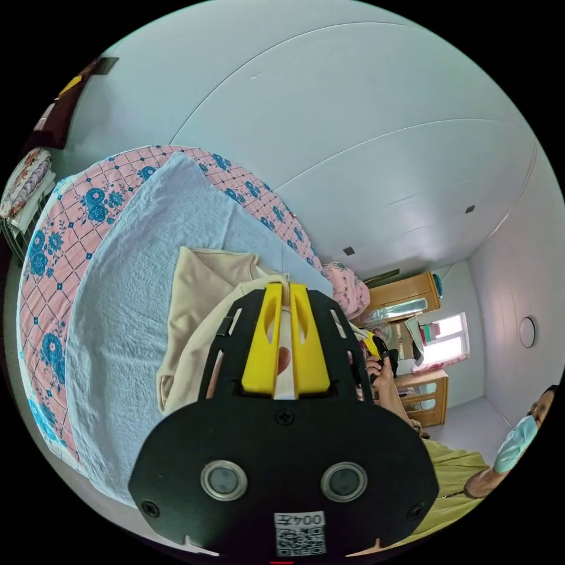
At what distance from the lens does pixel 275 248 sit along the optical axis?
0.759 m

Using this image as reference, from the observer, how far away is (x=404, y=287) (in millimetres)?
2586

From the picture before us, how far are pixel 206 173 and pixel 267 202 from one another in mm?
384

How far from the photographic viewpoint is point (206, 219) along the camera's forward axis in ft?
1.568

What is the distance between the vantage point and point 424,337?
84.32 inches

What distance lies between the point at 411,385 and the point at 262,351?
146.10 inches

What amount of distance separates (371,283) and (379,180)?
239.2 cm

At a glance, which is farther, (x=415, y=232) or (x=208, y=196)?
(x=415, y=232)

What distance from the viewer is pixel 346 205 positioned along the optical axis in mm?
1063

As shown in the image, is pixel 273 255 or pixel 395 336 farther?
pixel 395 336

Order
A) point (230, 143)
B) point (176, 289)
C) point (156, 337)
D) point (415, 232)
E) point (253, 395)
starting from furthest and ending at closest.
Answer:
point (415, 232) → point (230, 143) → point (176, 289) → point (156, 337) → point (253, 395)

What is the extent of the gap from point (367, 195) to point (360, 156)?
1.094ft

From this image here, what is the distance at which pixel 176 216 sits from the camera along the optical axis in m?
0.387

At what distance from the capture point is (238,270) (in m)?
0.520

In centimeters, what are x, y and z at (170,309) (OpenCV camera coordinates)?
(-26.0, 5.3, 32.3)

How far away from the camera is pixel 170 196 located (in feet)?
1.209

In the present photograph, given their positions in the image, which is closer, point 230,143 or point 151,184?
point 151,184

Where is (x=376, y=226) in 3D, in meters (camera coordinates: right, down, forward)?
(0.834, -0.547, 1.315)

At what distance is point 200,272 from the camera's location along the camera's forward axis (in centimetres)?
40.2

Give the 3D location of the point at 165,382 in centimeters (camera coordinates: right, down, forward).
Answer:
(-25.0, 20.0, 25.7)

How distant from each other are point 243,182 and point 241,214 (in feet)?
0.765

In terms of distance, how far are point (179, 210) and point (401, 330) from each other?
10.556 feet

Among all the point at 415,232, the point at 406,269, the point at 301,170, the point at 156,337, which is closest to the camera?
the point at 156,337
